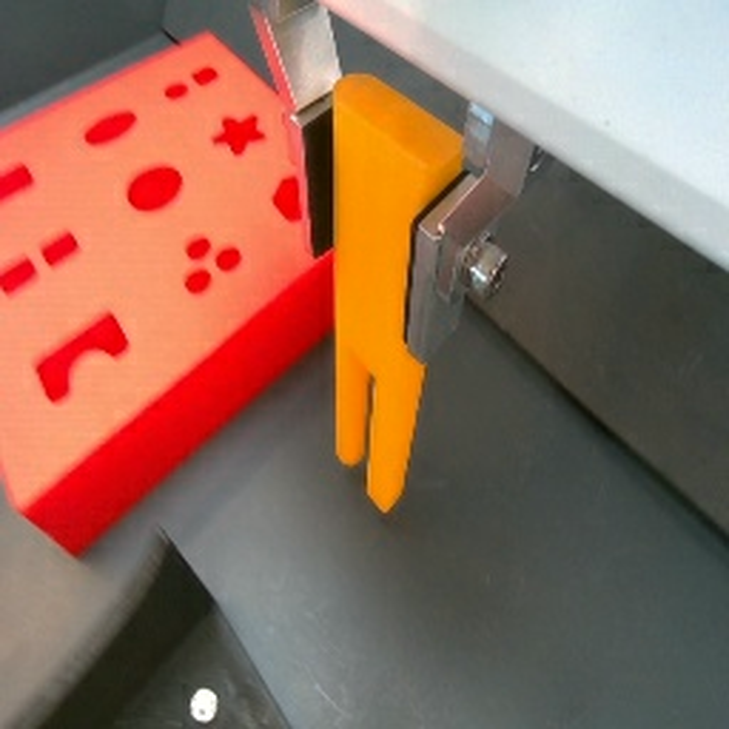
Query: Say the depth of pixel (21, 260).
Result: 25.8 cm.
Query: Depth of pixel (602, 687) from the viewer?
Result: 20.5 cm.
Query: How far does pixel (132, 377) lie from the point of view of this shot?
Result: 22.1 cm.
Query: Straight-line distance, pixel (132, 377) to pixel (206, 365)?
Result: 3.6 cm.
Query: Estimate depth: pixel (320, 317).
Result: 28.2 cm.
